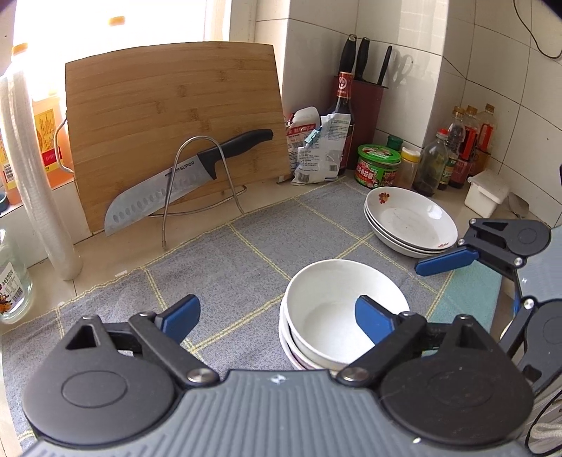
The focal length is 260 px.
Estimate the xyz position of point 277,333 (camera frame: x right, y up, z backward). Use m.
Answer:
(-0.001, -0.109, -0.277)

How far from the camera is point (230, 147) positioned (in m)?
0.373

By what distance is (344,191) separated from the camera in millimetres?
540

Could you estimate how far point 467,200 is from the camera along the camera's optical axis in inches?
22.25

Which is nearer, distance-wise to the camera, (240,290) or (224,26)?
(240,290)

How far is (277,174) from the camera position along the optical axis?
1.501 feet

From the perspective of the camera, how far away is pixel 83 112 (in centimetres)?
24.8

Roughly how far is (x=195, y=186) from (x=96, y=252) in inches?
7.75

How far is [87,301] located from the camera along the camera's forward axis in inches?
10.47

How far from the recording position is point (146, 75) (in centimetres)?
28.7

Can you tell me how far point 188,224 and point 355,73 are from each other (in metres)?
0.551

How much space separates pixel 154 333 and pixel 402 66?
2.326ft

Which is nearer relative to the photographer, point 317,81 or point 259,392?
point 259,392

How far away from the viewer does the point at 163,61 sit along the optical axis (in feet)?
0.965

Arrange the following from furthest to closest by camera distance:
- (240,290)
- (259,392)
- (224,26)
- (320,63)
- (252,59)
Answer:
(320,63), (224,26), (252,59), (240,290), (259,392)

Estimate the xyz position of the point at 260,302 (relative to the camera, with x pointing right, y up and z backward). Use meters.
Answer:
(-0.022, -0.080, -0.309)

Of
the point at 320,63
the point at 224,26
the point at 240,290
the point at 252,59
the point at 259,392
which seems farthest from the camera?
the point at 320,63

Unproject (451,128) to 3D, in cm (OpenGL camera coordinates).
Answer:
(45.2, 28.1, -53.5)

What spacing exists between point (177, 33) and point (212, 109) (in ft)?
0.990

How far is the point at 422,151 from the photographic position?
1.840ft

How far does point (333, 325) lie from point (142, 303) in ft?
0.734

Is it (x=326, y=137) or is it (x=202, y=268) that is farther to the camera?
(x=326, y=137)

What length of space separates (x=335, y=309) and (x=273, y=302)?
8.9cm
